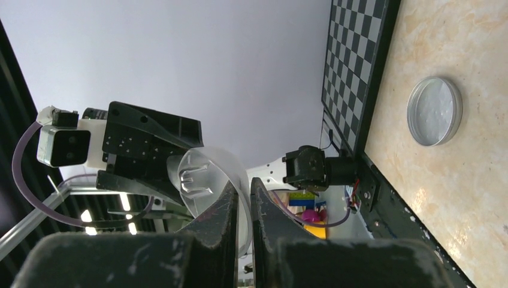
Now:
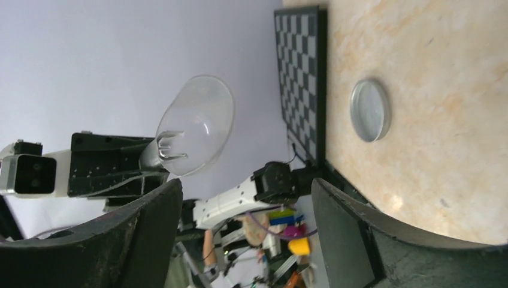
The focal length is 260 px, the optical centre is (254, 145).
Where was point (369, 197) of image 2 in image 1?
[408, 202]
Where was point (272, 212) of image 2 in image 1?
[293, 193]
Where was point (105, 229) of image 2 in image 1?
on the gripper
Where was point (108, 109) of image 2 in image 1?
[147, 66]
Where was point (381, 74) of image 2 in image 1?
[460, 73]
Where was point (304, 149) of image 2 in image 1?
[340, 137]
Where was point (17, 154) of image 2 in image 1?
moved
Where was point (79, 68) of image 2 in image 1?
[124, 21]
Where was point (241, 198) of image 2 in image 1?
[269, 177]
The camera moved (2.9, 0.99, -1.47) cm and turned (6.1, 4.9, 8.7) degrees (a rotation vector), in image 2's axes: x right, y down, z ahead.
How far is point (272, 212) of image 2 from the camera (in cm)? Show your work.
In image 1: (293, 193)
Lens distortion: small
Corrected for the turn = (293, 193) rotated by (-6.1, -4.9, -8.7) degrees = (280, 217)
Disparity in x = 280 - 272 = 8 px, too small to triangulate
Estimated depth ≈ 96.8 cm
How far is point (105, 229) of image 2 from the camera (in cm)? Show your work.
In image 1: it moves with the camera, so can't triangulate
Estimated depth ≈ 7.5 cm
